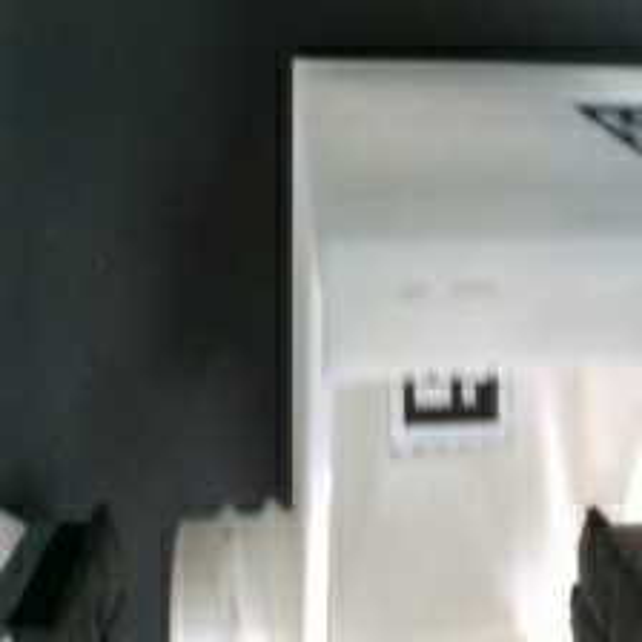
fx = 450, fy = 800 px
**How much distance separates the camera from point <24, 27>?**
~3.6 inches

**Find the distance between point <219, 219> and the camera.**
~4.2 inches

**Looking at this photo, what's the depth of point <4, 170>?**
~3.8 inches

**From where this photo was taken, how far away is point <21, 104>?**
~3.7 inches

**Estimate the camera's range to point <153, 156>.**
~4.0 inches

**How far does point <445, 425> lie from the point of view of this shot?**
~3.9 inches

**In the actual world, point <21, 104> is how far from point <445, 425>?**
~3.9 inches

